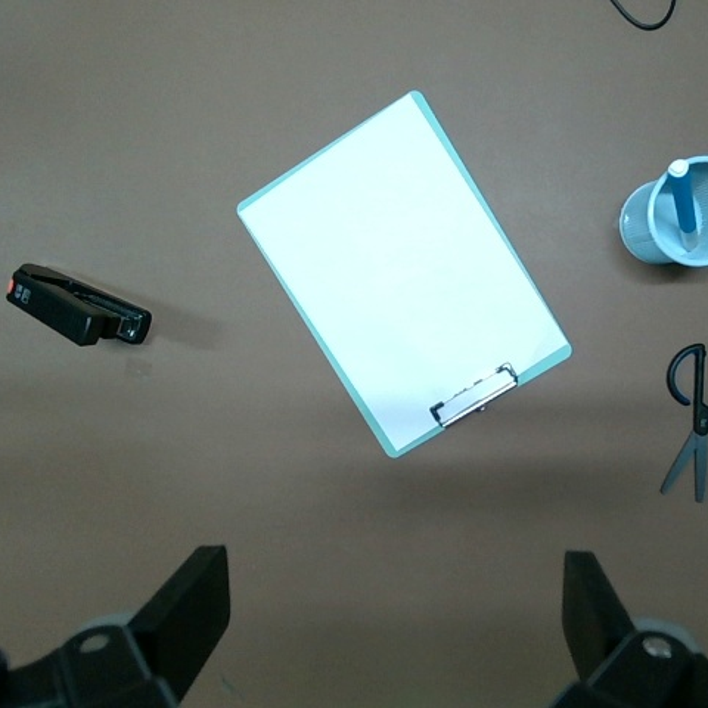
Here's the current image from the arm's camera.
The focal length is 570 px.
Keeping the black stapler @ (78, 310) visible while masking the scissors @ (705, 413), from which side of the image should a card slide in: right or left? Right.
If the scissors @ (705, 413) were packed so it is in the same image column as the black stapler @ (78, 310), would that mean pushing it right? No.
